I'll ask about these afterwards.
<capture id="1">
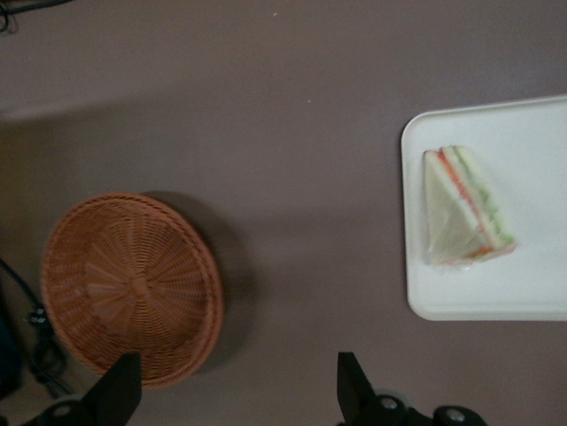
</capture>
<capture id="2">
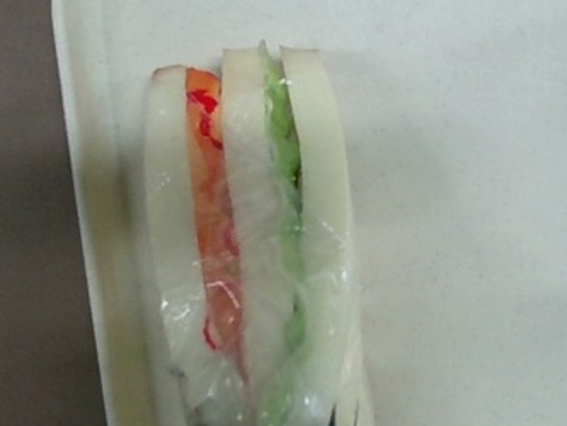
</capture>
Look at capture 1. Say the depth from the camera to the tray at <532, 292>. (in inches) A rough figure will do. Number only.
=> 17
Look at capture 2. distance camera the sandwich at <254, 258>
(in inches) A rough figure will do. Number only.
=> 6
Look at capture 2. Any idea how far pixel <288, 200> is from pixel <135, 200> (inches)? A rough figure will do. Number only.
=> 3
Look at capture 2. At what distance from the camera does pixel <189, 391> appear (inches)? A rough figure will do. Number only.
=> 5
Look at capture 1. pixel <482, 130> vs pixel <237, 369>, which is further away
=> pixel <237, 369>
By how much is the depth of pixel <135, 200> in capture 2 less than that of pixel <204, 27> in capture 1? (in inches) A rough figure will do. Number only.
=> 10
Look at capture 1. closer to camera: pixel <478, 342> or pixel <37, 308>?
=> pixel <478, 342>
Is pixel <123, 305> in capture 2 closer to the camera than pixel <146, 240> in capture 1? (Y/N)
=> Y
